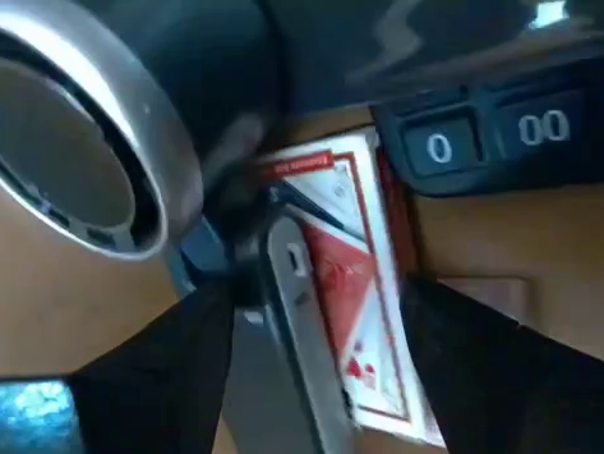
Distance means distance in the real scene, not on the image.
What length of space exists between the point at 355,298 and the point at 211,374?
4.6cm

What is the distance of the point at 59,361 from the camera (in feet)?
0.406

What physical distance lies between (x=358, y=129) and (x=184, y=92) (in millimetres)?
42

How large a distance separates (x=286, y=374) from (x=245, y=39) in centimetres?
8.6

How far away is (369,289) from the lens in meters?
0.110

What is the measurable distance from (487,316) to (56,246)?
0.389ft

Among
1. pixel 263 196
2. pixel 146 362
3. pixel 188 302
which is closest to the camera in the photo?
pixel 146 362

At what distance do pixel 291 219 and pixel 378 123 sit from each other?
33mm

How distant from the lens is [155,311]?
143 mm

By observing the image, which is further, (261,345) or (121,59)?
(261,345)

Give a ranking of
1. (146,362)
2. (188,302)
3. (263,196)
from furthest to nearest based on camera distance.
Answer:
(263,196) → (188,302) → (146,362)

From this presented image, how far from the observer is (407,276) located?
107mm

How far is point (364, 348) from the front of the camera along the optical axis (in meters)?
0.116

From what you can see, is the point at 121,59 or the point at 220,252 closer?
the point at 121,59

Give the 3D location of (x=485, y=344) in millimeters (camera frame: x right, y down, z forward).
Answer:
(32, 20, 72)

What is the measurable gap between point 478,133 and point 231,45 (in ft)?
0.180

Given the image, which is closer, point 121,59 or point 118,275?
point 121,59

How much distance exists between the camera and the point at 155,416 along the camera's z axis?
0.173 feet

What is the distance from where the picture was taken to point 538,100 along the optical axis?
7.8 centimetres

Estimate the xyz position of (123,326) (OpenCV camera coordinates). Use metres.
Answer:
(-0.060, 0.034, 0.136)

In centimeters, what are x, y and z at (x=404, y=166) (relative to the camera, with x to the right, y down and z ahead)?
(2.4, -1.4, 9.7)

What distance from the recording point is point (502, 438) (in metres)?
0.068

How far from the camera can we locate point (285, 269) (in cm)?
10.8
